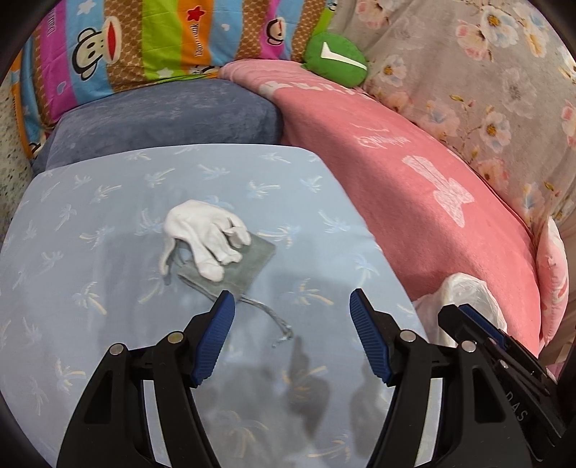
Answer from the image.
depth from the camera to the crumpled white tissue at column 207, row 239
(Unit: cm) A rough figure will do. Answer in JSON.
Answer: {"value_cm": 22}
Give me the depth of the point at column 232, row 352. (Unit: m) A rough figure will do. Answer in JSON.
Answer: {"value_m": 0.18}
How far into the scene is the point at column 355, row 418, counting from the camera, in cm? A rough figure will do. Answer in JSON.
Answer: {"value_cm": 16}
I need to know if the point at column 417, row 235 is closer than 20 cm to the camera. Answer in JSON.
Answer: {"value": false}
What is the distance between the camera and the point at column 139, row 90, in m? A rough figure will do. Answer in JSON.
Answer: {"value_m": 0.51}
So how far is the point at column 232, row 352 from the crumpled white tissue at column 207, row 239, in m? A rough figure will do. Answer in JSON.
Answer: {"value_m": 0.12}
